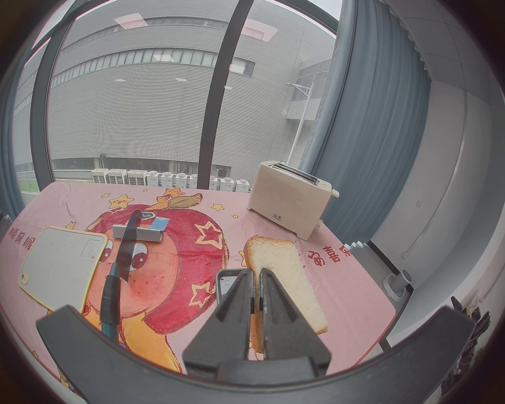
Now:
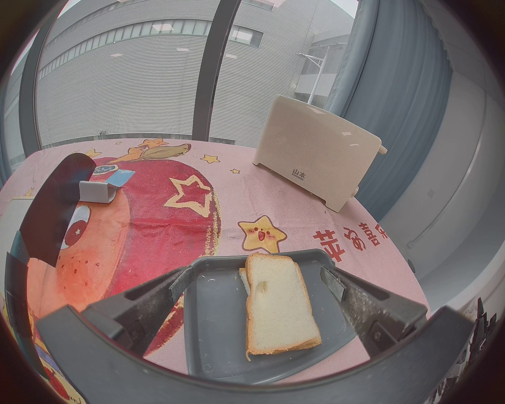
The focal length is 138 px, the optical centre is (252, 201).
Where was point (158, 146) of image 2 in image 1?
[178, 196]
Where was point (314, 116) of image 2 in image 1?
[285, 179]
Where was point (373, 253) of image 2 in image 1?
[332, 267]
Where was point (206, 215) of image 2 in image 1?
[220, 248]
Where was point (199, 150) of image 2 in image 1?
[209, 199]
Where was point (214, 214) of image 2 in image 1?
[225, 247]
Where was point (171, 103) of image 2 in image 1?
[178, 149]
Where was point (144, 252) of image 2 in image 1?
[190, 269]
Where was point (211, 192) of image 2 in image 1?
[221, 233]
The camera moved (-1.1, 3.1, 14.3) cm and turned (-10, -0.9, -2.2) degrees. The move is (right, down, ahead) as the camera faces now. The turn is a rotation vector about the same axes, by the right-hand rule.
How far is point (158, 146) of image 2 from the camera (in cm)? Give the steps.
Match in image 1: (178, 196)
Lens distortion: too large to triangulate
Depth ≈ 28.2 cm
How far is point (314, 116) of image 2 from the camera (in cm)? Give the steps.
Match in image 1: (285, 179)
Lens distortion: too large to triangulate
Depth ≈ 20.4 cm
